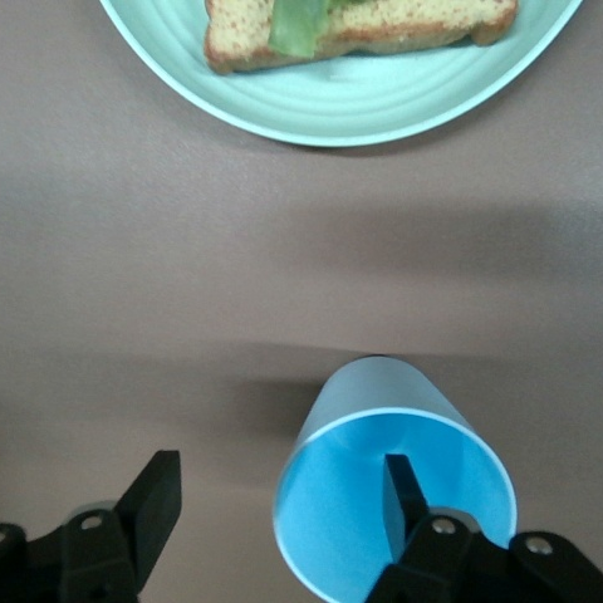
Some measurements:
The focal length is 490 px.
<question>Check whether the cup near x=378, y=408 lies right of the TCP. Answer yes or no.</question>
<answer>Yes.</answer>
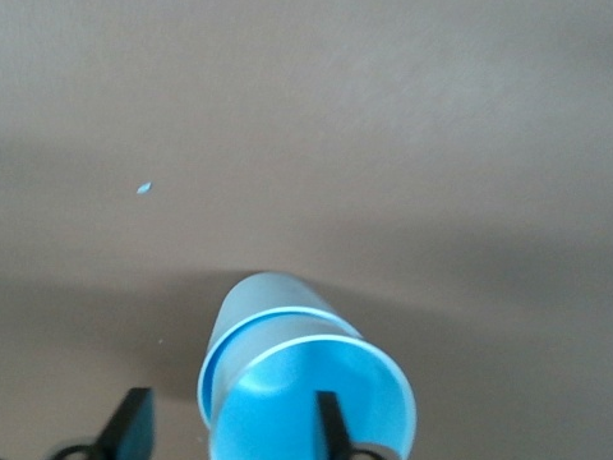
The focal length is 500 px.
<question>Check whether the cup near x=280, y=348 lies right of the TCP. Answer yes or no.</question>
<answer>Yes.</answer>
